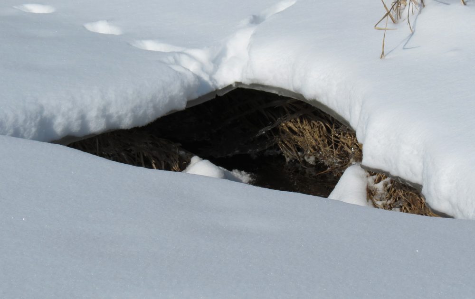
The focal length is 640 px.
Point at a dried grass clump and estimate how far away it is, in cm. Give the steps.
Location: (136, 149)
Edges: (69, 144), (190, 158)
Size in the image = √((190 - 69)² + (158 - 144)²) = 122 px
Actual size ≈ 38.2 cm
Distance from the camera = focal length × actual size / size in the image = 640 × 38.2 / 122 = 200.4 cm
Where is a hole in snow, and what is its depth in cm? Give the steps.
Location: (254, 148)
Edges: (69, 145), (422, 199)
Size in the image = √((422 - 69)² + (199 - 145)²) = 357 px
Actual size ≈ 125.5 cm
Distance from the camera = focal length × actual size / size in the image = 640 × 125.5 / 357 = 225.0 cm
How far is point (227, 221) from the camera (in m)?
1.280
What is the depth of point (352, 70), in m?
1.661
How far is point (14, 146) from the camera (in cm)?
141.2
